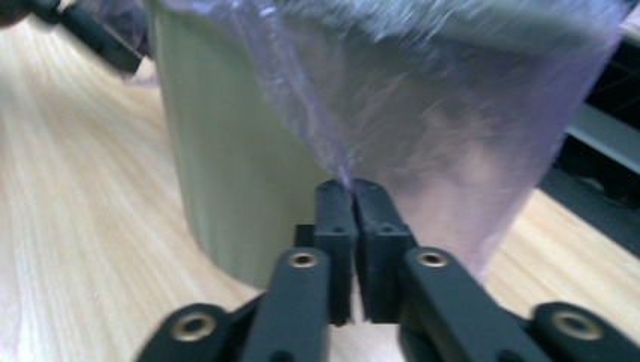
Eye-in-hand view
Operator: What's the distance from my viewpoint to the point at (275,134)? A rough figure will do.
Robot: 13 centimeters
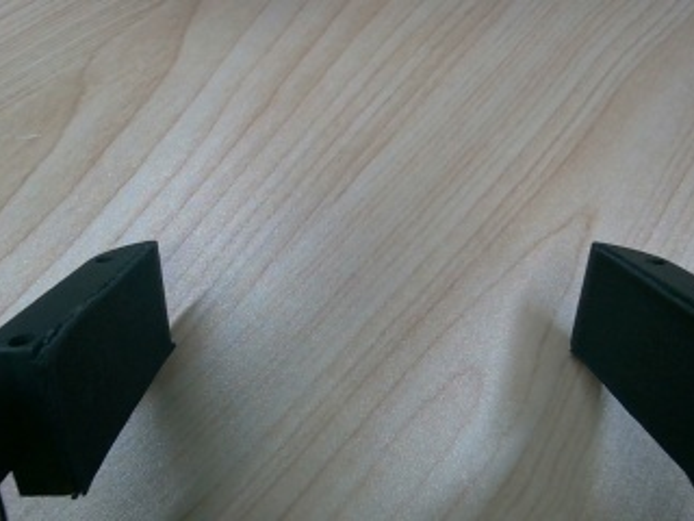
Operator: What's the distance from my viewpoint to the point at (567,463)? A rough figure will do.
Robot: 9 centimeters
